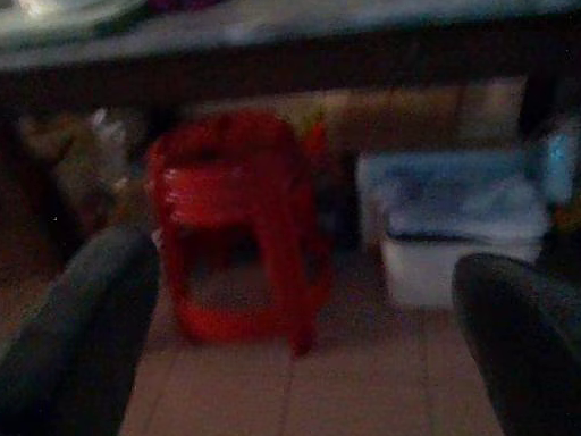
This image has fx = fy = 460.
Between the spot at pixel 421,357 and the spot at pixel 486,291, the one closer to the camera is the spot at pixel 486,291.
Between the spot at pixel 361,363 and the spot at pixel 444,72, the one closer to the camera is the spot at pixel 444,72.
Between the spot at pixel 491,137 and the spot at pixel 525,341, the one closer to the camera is the spot at pixel 525,341.
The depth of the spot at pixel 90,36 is 56 centimeters.
